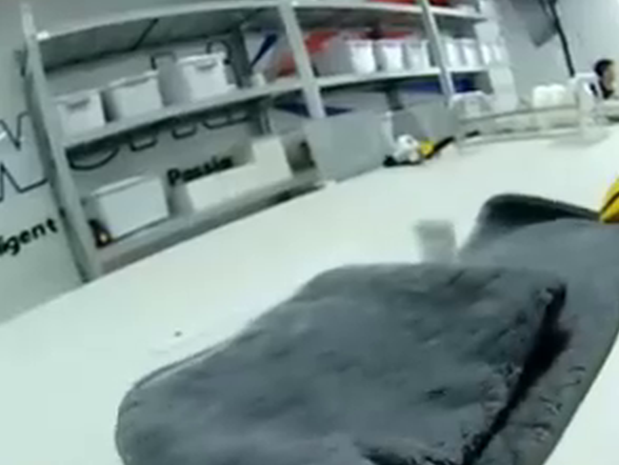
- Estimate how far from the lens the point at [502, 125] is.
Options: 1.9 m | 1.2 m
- 1.2 m
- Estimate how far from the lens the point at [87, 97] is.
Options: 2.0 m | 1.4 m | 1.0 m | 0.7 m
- 2.0 m
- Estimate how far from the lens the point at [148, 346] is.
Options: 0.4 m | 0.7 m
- 0.4 m
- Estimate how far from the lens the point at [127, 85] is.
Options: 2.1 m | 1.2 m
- 2.1 m
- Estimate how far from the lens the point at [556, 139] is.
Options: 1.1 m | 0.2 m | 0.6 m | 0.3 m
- 1.1 m
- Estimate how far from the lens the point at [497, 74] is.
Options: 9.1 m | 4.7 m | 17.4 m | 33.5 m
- 4.7 m
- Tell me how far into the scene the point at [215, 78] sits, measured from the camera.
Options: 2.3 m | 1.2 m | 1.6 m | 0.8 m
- 2.3 m
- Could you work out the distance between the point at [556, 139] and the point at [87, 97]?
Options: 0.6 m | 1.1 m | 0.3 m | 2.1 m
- 2.1 m
